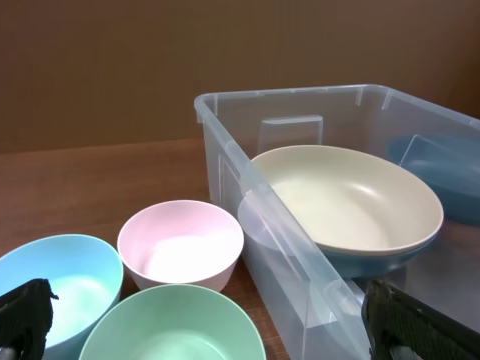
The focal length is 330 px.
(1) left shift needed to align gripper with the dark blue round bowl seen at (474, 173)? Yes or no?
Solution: no
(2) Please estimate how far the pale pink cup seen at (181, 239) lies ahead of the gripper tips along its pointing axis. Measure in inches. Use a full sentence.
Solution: Measured along the approach axis, the fingertips are short of the pale pink cup seen at (181, 239) by 8.8 in.
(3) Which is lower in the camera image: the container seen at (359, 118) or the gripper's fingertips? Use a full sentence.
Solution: In the camera image, the gripper's fingertips appear lower than the container seen at (359, 118).
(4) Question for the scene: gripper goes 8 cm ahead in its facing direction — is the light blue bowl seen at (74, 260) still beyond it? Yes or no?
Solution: yes
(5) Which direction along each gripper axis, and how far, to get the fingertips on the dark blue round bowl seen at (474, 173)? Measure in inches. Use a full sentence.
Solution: Using the gripper's own axes, the move from the fingertips to the dark blue round bowl seen at (474, 173) is 11.0 in to the right, 2.8 in down and 9.4 in forward.
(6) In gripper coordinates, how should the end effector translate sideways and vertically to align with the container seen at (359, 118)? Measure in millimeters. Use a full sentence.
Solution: Aligning the claw with the container seen at (359, 118) in the end effector's frame takes 215 mm to the right and 52 mm down.
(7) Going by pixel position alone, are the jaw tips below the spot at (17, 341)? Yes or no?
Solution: No.
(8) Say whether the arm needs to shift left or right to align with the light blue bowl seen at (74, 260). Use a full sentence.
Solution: Compared with the jaws, the light blue bowl seen at (74, 260) is off to the left.
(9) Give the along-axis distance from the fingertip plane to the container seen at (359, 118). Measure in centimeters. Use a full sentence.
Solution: The gripper's remaining advance to be level with the container seen at (359, 118) is 39.0 cm.
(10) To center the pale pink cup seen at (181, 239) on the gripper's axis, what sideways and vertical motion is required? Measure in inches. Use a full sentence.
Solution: The sideways and vertical offset from the gripper's axis to the pale pink cup seen at (181, 239) is 1.2 in to the left and 5.7 in down.
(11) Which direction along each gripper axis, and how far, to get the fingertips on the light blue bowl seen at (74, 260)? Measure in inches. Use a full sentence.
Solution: In the gripper's own frame, the offset from the fingertips to the light blue bowl seen at (74, 260) is 5.2 in to the left, 5.3 in down and 7.0 in forward.
